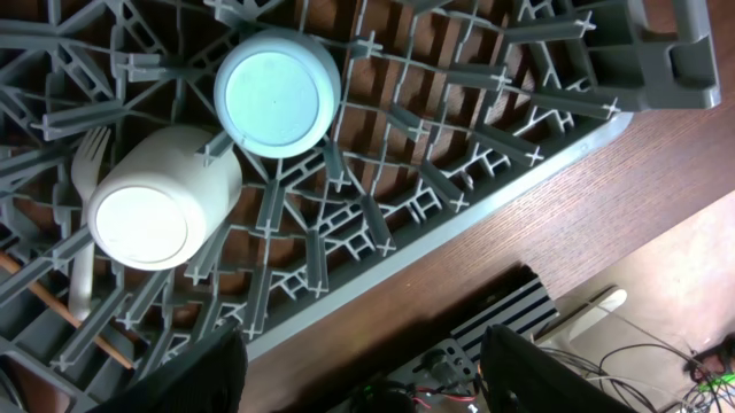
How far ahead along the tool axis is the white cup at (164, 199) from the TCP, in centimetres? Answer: 10.0 cm
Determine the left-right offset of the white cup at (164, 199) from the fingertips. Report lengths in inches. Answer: left: 4.0 in
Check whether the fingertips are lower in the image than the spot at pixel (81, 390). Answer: no
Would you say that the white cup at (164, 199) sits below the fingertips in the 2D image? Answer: no
